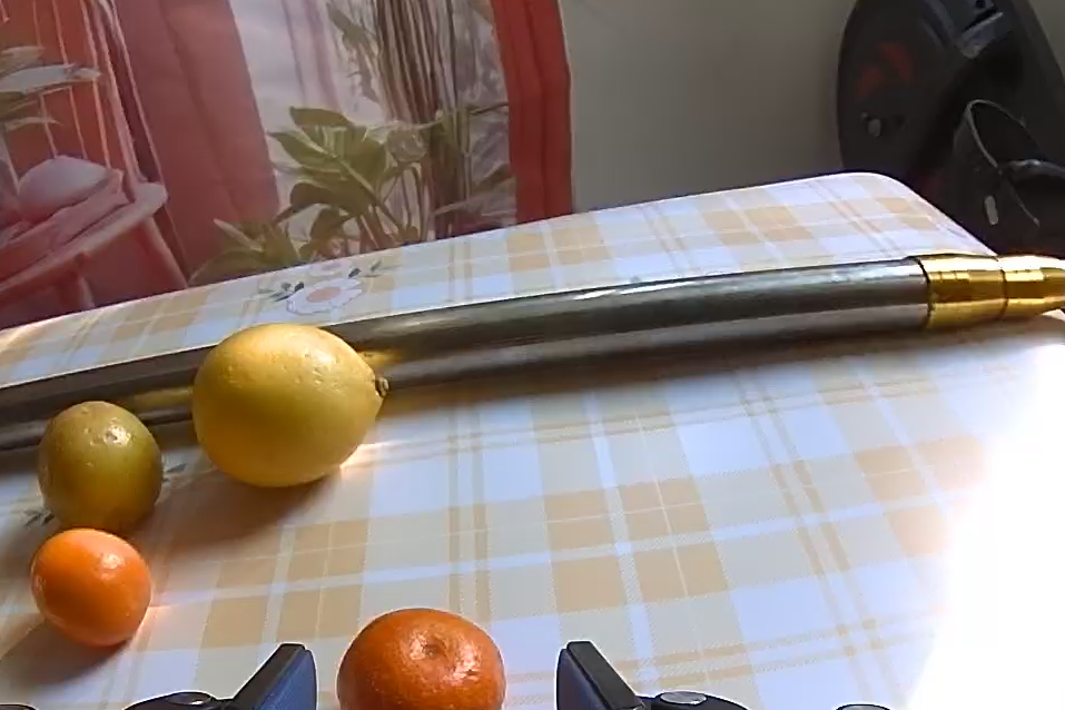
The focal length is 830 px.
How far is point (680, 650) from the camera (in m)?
0.209
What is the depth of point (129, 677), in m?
0.233
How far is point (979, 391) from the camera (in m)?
0.261
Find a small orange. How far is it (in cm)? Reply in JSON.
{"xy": [92, 583], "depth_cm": 23.0}
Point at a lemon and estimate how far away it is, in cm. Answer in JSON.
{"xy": [284, 403], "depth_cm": 25.9}
